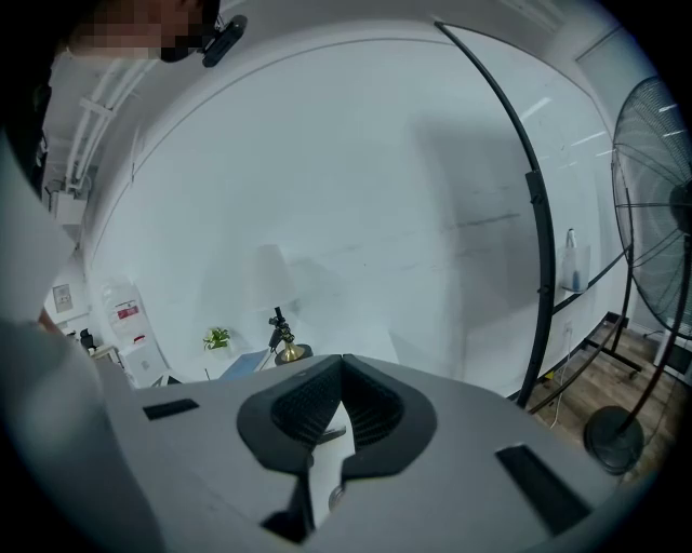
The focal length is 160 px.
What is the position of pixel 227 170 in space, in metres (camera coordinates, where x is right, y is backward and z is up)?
(-0.497, -0.528, 0.436)

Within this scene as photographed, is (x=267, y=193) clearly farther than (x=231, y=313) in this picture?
No

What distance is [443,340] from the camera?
0.568 metres

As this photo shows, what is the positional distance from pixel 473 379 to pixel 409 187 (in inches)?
35.37

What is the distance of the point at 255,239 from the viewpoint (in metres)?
0.561

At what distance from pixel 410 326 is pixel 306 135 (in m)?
0.813

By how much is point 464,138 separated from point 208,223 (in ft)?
3.629

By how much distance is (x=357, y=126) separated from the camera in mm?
475

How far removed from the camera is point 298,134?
49.3 cm

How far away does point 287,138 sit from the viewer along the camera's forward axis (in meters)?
0.498

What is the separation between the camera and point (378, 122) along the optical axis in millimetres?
466

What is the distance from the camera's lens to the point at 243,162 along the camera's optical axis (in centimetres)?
52.0

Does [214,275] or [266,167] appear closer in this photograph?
[266,167]

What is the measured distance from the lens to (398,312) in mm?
564

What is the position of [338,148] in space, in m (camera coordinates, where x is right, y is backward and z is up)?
(-0.026, -0.494, 0.443)

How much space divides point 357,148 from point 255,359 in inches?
34.93
